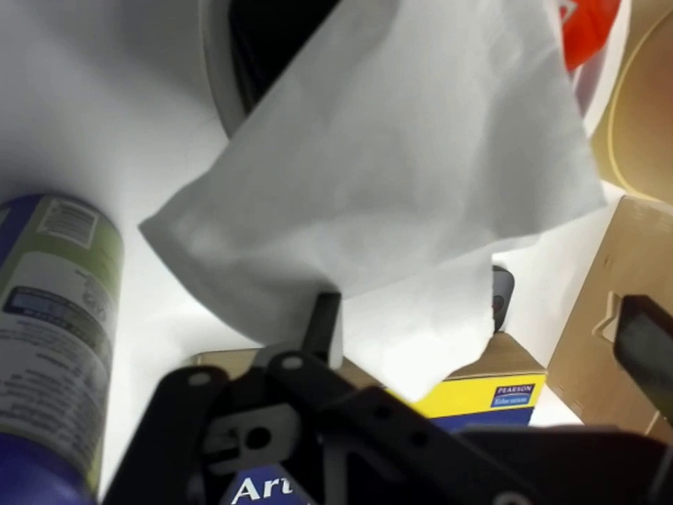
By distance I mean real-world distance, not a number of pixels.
- Measure pixel [112, 163] to pixel [132, 170], straight line.
- 7 millimeters
- Would pixel [112, 163] be more than 530 millimeters from the camera in this shot?
(A) Yes
(B) No
- B
- Looking at this photo, is pixel [552, 205] farther from the camera than pixel [375, 442]?
(A) Yes
(B) No
- A
- Depth reading at pixel [573, 255]?
(A) 309 millimeters
(B) 499 millimeters
(C) 807 millimeters
(D) 1304 millimeters
- A
- I want to know how far pixel [123, 92] is from the camera.
(A) 200 millimeters
(B) 141 millimeters
- A
- How much distance separates the camera from pixel [132, 170]?
(A) 122 millimeters
(B) 213 millimeters
- B
